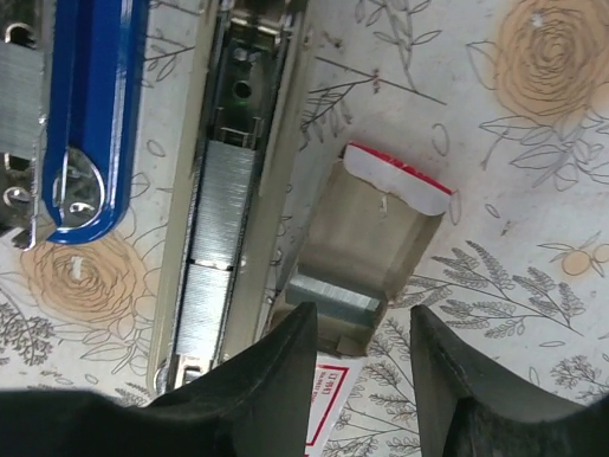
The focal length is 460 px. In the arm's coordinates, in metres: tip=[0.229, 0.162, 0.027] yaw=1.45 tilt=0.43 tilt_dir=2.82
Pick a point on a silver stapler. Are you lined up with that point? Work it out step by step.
Silver stapler: pixel (285, 85)
Going straight down, the gripper lands at: (358, 289)
Gap right in the picture ≈ -0.019 m
Gap up in the picture ≈ 0.070 m
Picture right, in the arm's axes = (cos(yaw), sin(yaw)) = (cos(1.45), sin(1.45)) = (0.121, 0.993)
Picture up, in the arm's axes = (-sin(yaw), cos(yaw)) = (-0.993, 0.121)
Move = gap right × picture right + gap up × picture up = -0.019 × (0.121, 0.993) + 0.070 × (-0.993, 0.121) = (-0.072, -0.010) m
Target = tip + move = (0.229, 0.162) + (-0.072, -0.010) = (0.157, 0.152) m
Length of the move = √((-0.072)² + (-0.010)²) = 0.073 m
Lined up (within 0.02 m)? 0.073 ≥ 0.02, so no
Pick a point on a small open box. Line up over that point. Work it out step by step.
Small open box: pixel (367, 221)
Going straight down, the gripper lands at: (358, 289)
Gap right in the picture ≈ 0.003 m
Gap up in the picture ≈ 0.025 m
Picture right, in the arm's axes = (cos(yaw), sin(yaw)) = (cos(1.45), sin(1.45)) = (0.121, 0.993)
Picture up, in the arm's axes = (-sin(yaw), cos(yaw)) = (-0.993, 0.121)
Move = gap right × picture right + gap up × picture up = 0.003 × (0.121, 0.993) + 0.025 × (-0.993, 0.121) = (-0.024, 0.006) m
Target = tip + move = (0.229, 0.162) + (-0.024, 0.006) = (0.205, 0.168) m
Length of the move = √((-0.024)² + 0.006²) = 0.025 m
Lined up before the move (within 0.02 m)? 0.025 ≥ 0.02, so no
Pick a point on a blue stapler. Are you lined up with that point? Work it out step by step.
Blue stapler: pixel (95, 85)
Going straight down, the gripper lands at: (358, 289)
Gap right in the picture ≈ -0.071 m
Gap up in the picture ≈ 0.070 m
Picture right, in the arm's axes = (cos(yaw), sin(yaw)) = (cos(1.45), sin(1.45)) = (0.121, 0.993)
Picture up, in the arm's axes = (-sin(yaw), cos(yaw)) = (-0.993, 0.121)
Move = gap right × picture right + gap up × picture up = -0.071 × (0.121, 0.993) + 0.070 × (-0.993, 0.121) = (-0.078, -0.062) m
Target = tip + move = (0.229, 0.162) + (-0.078, -0.062) = (0.151, 0.100) m
Length of the move = √((-0.078)² + (-0.062)²) = 0.100 m
Lined up (within 0.02 m)? 0.100 ≥ 0.02, so no
